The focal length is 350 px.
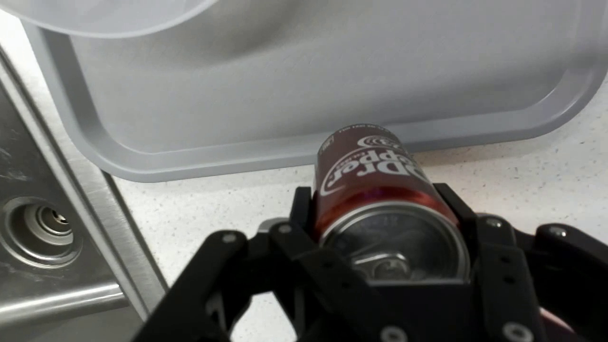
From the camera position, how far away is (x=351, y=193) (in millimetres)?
129

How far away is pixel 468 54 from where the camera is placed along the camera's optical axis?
0.873ft

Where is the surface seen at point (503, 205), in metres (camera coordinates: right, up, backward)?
(0.183, -0.036, -0.323)

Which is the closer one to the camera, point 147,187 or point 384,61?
point 384,61

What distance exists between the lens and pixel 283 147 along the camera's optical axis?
0.942ft

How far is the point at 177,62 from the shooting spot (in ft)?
0.872

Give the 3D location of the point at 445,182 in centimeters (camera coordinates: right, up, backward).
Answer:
(12.5, -1.4, -31.2)

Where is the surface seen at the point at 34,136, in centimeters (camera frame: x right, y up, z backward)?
(-23.0, 2.6, -29.2)

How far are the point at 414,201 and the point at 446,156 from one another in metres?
0.200

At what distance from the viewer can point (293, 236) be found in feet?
0.378

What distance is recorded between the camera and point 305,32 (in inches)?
10.16

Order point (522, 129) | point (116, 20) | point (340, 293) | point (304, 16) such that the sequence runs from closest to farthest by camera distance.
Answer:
point (340, 293) → point (116, 20) → point (304, 16) → point (522, 129)

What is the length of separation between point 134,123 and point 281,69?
129 mm

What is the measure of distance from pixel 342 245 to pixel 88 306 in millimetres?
518

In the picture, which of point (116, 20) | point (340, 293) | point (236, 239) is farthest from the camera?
point (116, 20)

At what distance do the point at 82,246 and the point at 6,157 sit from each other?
151 millimetres

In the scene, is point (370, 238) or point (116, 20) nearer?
point (370, 238)

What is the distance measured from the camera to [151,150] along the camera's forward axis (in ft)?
0.964

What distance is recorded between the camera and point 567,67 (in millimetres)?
271

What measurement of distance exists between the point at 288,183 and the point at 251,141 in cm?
5.0

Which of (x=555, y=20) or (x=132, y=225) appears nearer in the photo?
(x=555, y=20)

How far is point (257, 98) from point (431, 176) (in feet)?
0.547

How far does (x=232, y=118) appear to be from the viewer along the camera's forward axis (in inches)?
11.18
